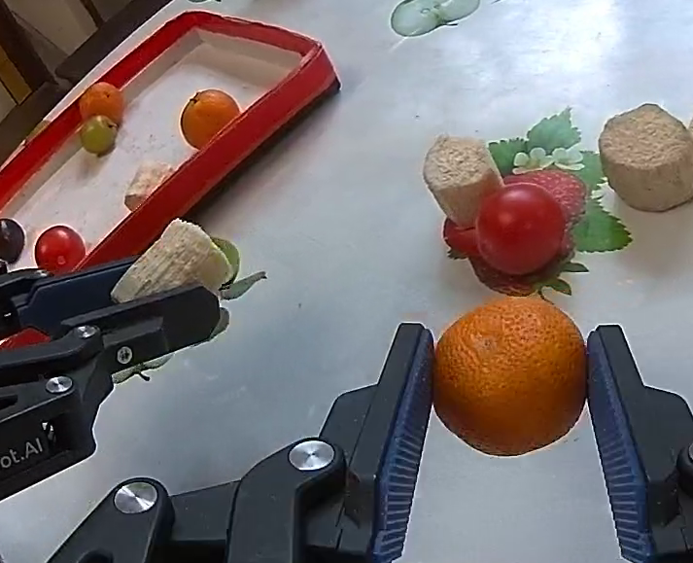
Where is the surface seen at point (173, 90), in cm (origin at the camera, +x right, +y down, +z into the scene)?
(-13.4, -13.3, 41.8)

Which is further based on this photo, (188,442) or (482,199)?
(188,442)

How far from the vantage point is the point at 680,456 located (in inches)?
2.80

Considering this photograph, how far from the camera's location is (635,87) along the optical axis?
23.8 centimetres

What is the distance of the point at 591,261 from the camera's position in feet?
0.66

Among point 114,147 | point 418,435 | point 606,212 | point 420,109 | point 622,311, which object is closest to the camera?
point 418,435

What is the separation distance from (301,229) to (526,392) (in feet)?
0.59

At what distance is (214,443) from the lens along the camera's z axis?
22.8 cm

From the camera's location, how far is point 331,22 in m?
0.39

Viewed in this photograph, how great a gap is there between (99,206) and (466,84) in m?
0.24

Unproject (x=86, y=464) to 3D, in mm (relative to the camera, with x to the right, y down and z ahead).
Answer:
(-124, 86, 250)

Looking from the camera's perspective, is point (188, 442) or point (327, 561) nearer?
point (327, 561)

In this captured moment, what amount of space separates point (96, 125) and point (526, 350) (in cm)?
37.2

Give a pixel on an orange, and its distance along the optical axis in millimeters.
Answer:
(510, 374), 111 millimeters

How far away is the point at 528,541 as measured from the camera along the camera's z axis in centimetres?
16.0

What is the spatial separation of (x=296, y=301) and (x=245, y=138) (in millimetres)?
100

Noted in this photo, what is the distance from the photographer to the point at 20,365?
0.449 feet

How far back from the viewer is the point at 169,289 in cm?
18.3
